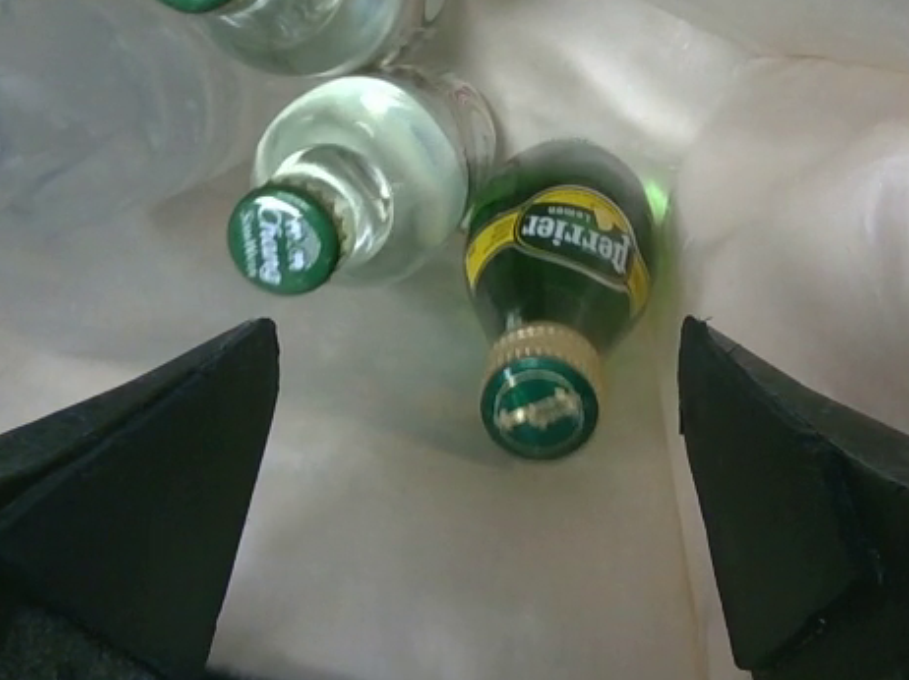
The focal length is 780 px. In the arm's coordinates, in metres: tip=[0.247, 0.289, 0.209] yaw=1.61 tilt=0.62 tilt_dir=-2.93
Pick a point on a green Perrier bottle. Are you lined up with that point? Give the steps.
Green Perrier bottle: at (561, 226)
Spot straight below the gripper: (514, 243)
Gap right in the picture ≈ 0.013 m
Gap up in the picture ≈ 0.003 m
Picture right, in the arm's axes = (cos(yaw), sin(yaw)) = (cos(1.61), sin(1.61)) = (-0.039, 0.999)
Picture up, in the arm's axes = (-sin(yaw), cos(yaw)) = (-0.999, -0.039)
Move = gap right * picture right + gap up * picture up = 0.013 * (-0.039, 0.999) + 0.003 * (-0.999, -0.039) = (-0.004, 0.013) m
Target = tip + move = (0.247, 0.289) + (-0.004, 0.013) = (0.243, 0.302) m
Length of the move = sqrt((-0.004)^2 + 0.013^2) = 0.014 m
Lined up (within 0.02 m)? 0.014 < 0.02, so yes
